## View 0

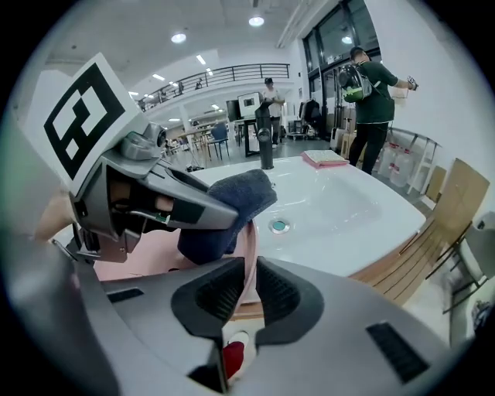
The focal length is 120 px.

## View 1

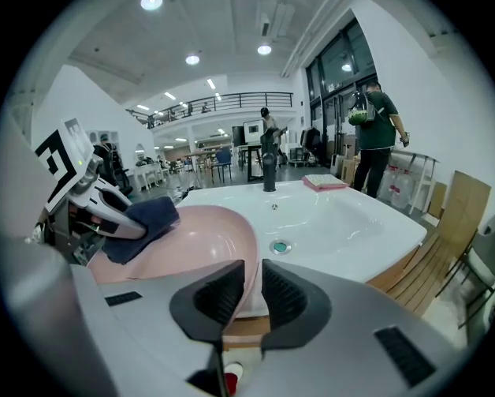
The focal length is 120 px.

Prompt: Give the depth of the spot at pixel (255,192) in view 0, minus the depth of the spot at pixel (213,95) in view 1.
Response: -384.9 centimeters

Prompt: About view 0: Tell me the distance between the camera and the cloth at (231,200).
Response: about 12.8 centimeters

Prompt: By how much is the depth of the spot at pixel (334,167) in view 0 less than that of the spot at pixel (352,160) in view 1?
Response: 132.4 centimeters

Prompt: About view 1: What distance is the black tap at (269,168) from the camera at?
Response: about 36.5 centimeters

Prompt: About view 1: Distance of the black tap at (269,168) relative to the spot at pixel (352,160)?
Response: about 230.1 centimeters

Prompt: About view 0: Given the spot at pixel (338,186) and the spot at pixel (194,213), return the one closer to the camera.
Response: the spot at pixel (194,213)

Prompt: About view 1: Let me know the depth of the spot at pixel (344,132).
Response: about 250.8 centimeters

